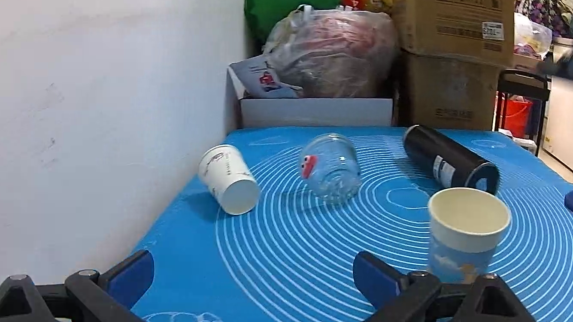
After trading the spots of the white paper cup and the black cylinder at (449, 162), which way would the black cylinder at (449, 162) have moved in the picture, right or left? Left.
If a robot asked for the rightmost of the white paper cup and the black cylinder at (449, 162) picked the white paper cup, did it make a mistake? Yes.
